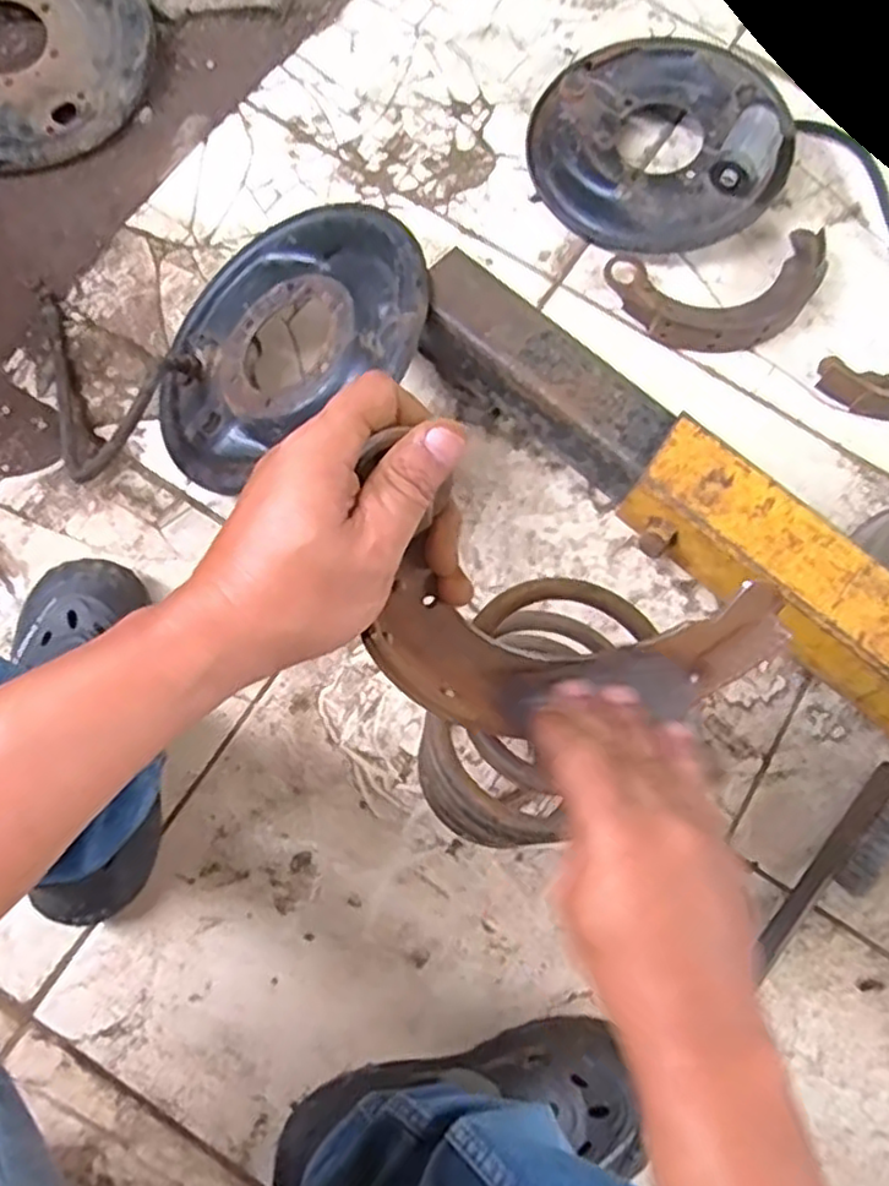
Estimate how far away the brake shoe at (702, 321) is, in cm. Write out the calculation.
Edges: (604, 280), (826, 248)
True span across the view ~ 22.8 cm
Span in pixels = sqrt((826 - 604)**2 + (280 - 248)**2) = 224 px
Focal length ~ 810 px
Distance = focal length * true span / span in pixels = 810 * 22.8 / 224 = 82.4 cm
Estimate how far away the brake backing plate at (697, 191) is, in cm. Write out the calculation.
Edges: (525, 146), (794, 146)
True span across the view ~ 28.0 cm
Span in pixels = 794 - 525 = 269 px
Distance = focal length * true span / span in pixels = 810 * 28.0 / 269 = 84.3 cm
